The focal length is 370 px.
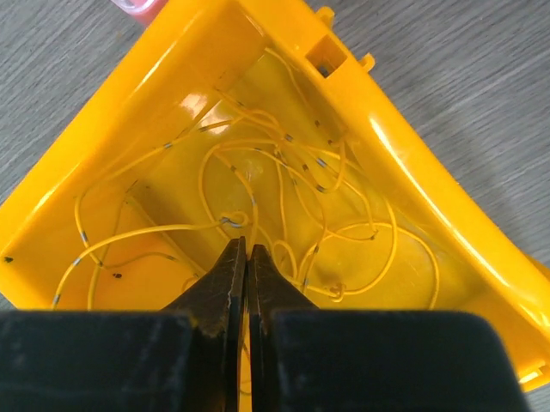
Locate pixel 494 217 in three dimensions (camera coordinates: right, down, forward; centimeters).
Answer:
(9.5, 0.5, 16.6)

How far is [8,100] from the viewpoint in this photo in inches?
6.87

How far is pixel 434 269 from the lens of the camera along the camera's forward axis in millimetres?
172

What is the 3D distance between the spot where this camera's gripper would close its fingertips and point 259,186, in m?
0.033

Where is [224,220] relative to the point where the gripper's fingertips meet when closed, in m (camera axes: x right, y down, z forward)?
(-0.012, -0.011, 0.024)

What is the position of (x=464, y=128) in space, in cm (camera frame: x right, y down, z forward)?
(7.8, -3.2, 15.8)

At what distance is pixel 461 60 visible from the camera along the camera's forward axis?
0.498 feet

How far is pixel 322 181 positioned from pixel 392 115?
78 millimetres

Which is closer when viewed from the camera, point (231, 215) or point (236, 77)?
point (236, 77)

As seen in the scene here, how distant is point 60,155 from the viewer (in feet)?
0.318

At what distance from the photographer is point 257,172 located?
0.168 metres

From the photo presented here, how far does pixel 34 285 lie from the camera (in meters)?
0.111

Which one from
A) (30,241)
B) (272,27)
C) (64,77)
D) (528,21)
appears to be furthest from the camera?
(64,77)

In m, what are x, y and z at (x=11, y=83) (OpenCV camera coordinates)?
(-0.128, -0.060, 0.172)

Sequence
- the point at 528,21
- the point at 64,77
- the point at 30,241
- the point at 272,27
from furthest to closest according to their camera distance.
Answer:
the point at 64,77 → the point at 528,21 → the point at 30,241 → the point at 272,27

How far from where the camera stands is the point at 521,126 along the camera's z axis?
6.14 inches

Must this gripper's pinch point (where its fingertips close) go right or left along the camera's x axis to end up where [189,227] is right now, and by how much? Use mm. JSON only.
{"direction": "left", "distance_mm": 29}

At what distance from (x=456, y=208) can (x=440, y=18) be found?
0.095m

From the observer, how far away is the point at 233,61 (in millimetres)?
129

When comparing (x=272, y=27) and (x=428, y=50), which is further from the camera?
(x=428, y=50)

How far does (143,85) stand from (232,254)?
0.059 meters

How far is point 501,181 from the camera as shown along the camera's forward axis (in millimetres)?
162

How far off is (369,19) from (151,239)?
0.133 m

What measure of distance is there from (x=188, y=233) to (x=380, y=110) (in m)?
0.116

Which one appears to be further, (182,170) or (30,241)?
(182,170)

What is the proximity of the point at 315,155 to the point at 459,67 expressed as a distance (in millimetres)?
66

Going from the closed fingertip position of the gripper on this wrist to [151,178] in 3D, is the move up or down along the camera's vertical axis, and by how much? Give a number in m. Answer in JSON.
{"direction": "up", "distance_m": 0.030}
